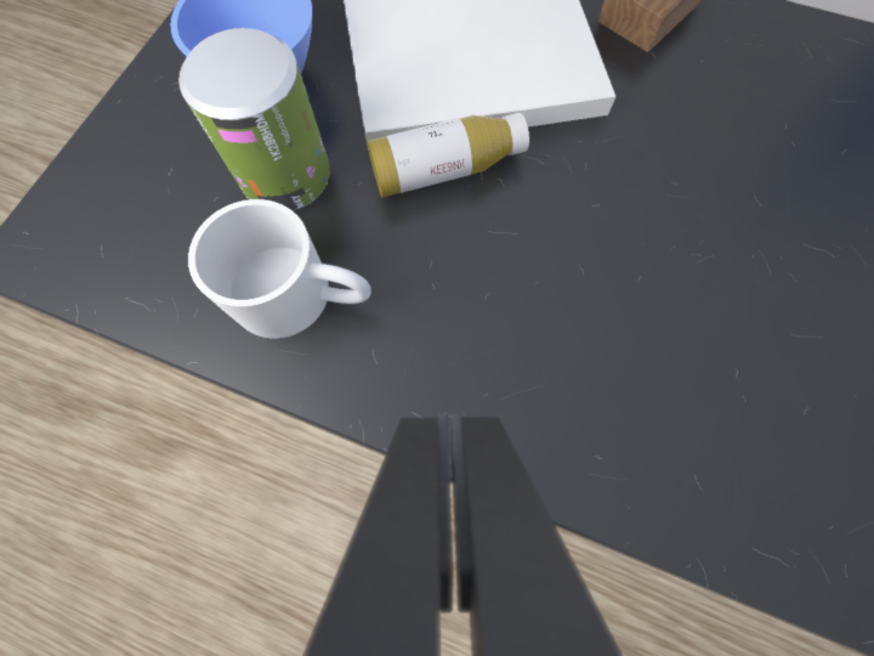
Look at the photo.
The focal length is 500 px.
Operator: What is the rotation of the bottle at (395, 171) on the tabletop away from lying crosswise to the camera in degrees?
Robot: 17
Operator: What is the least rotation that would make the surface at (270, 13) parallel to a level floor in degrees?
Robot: 66
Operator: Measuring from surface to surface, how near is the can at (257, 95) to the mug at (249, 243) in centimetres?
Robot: 3.0
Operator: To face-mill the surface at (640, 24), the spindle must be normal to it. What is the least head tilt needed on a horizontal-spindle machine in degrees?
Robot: 0
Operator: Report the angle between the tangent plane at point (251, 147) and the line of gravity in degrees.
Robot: 0
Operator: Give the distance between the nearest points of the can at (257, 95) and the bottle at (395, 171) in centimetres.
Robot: 3.4
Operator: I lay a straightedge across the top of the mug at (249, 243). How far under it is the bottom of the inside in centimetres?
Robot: 5.6
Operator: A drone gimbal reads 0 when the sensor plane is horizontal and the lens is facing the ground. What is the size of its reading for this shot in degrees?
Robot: 20
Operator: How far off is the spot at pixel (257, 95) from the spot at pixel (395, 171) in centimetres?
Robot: 10.8
